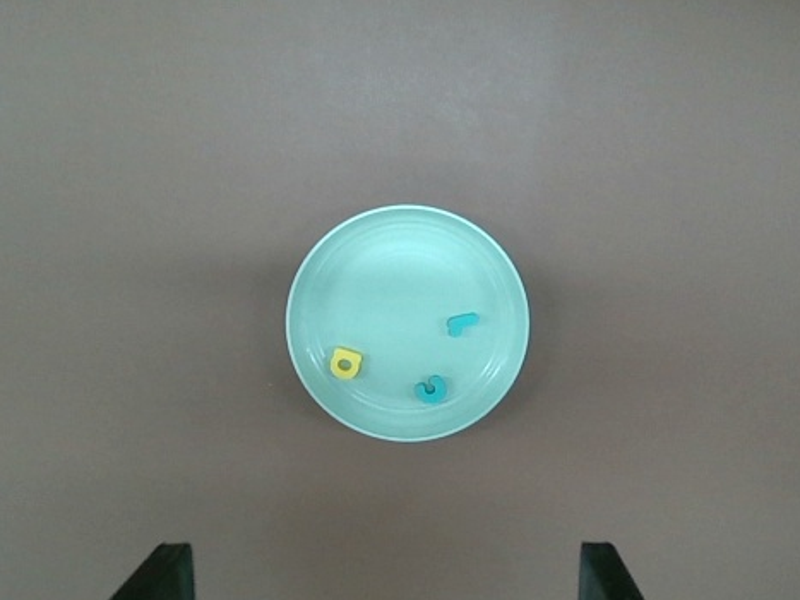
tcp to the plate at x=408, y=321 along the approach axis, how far ~40 cm
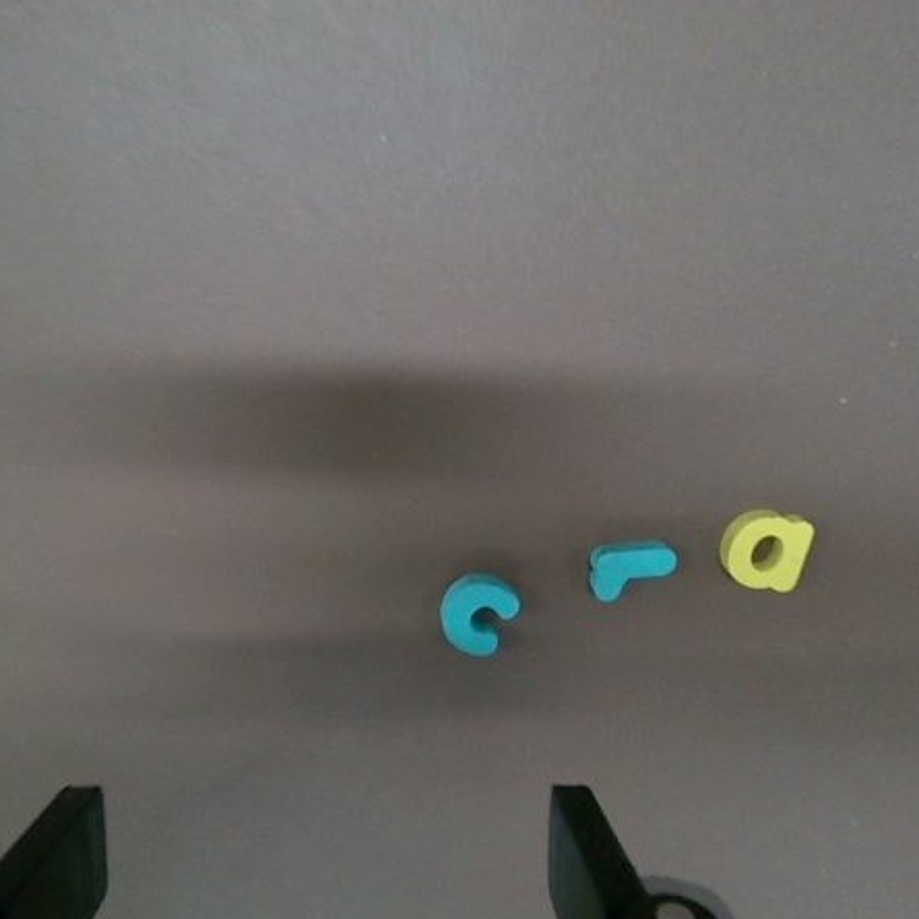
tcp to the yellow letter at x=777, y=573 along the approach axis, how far ~9 cm
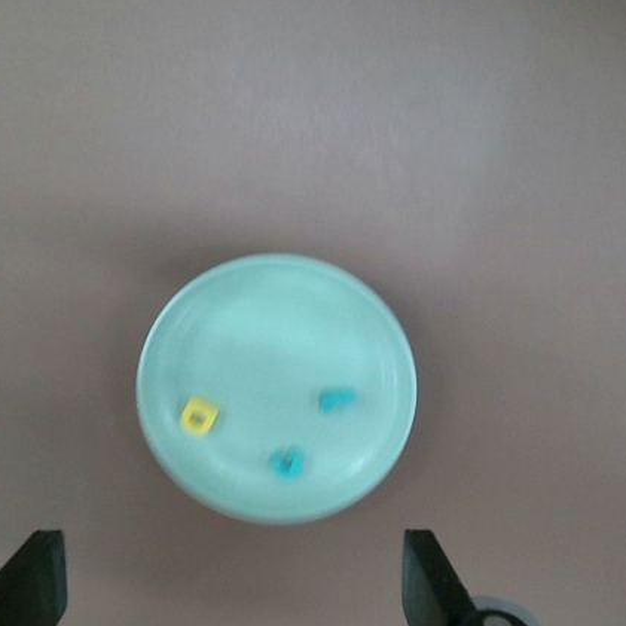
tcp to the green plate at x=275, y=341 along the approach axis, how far ~26 cm
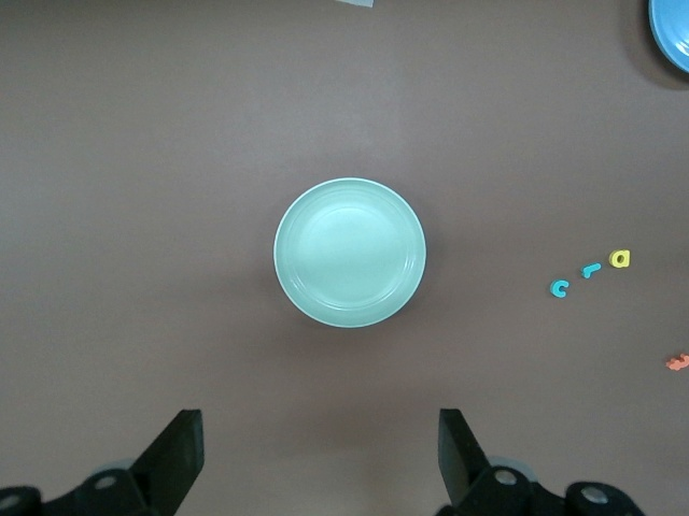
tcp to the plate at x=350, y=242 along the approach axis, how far ~40 cm
